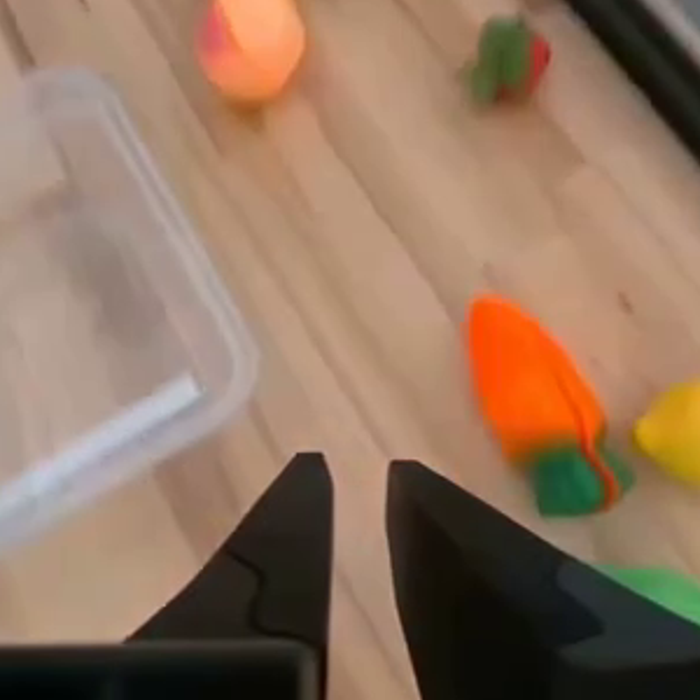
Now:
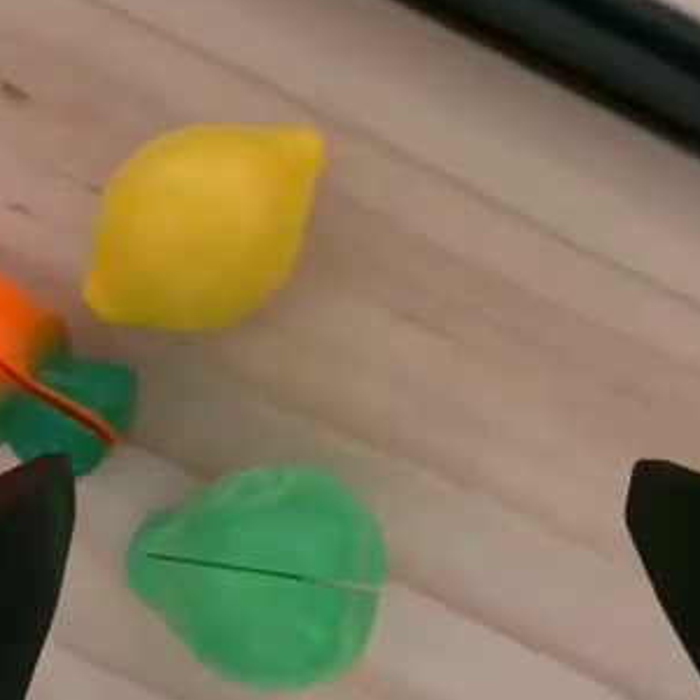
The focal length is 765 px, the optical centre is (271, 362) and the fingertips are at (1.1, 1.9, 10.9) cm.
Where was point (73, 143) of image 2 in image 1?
[642, 348]
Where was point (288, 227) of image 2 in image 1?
out of view
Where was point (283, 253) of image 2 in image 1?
out of view
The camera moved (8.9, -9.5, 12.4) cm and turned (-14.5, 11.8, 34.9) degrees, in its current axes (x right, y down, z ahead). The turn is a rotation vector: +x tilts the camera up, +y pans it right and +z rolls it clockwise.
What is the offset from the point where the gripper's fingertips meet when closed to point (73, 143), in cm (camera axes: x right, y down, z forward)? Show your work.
In image 1: (642, 348)
Lens distortion: small
Corrected for the turn = (642, 348) rotated by (14.5, -11.8, -34.9) degrees = (359, 1)
Disparity in x = 359 - 73 = 286 px
Pixels from centre = 359 - 271 = 88 px
Depth = (focal length · move right - pixels from centre · move ahead) / disparity = (765 · 8.9 - 88 · 12.4) / 286 = (6808.5 - 1091.2) / 286 = 5717.3 / 286 = 20.0 cm
Right of the camera = (x - centre x) · depth / focal length = (73 - 271) · 20.0 / 765 = -5.2 cm
Down from the camera = (y - centre y) · depth / focal length = (143 - 362) · 20.0 / 765 = -5.7 cm
Offset = (right, down, depth) - fingertips = (-5.2, -5.7, 20.0) - (1.1, 1.9, 10.9) = (-6.3, -7.6, 9.1) cm
Between the fingers? no
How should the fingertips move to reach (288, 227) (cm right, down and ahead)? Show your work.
In image 1: out of view, so can't triangulate
Depth by eye ≈ 16.2 cm
Right of the camera = (x - centre x) · depth / focal length = (288 - 271) · 16.2 / 765 = 0.4 cm
Down from the camera = (y - centre y) · depth / focal length = (227 - 362) · 16.2 / 765 = -2.9 cm
Offset = (right, down, depth) - fingertips = (0.4, -2.9, 16.2) - (1.1, 1.9, 10.9) = (-0.7, -4.8, 5.3) cm
Between the fingers? no
